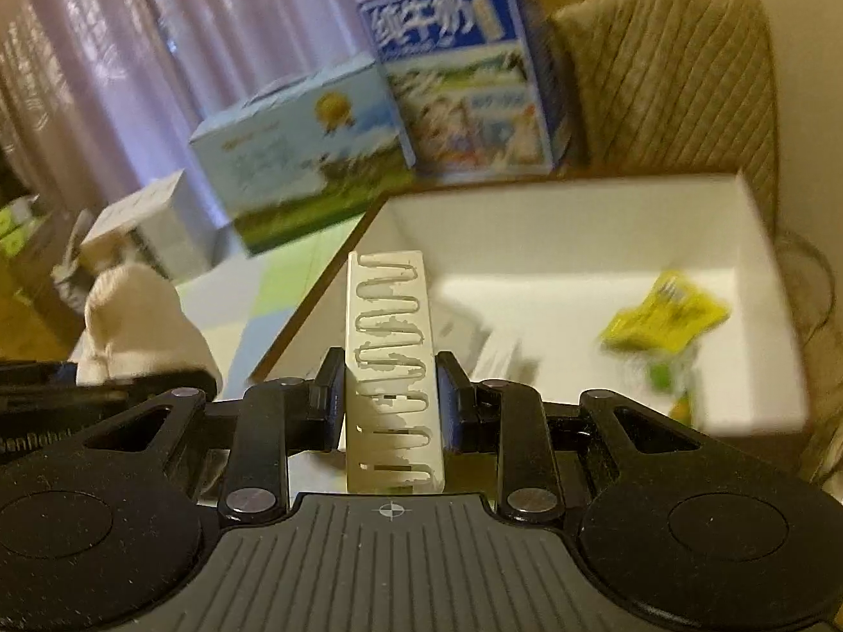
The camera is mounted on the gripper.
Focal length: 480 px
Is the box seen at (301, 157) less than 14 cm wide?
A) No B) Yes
A
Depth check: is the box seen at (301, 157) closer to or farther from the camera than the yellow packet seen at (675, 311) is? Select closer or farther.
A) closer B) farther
B
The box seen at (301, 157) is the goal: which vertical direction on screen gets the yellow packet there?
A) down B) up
B
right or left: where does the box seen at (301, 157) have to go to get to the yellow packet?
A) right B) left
A
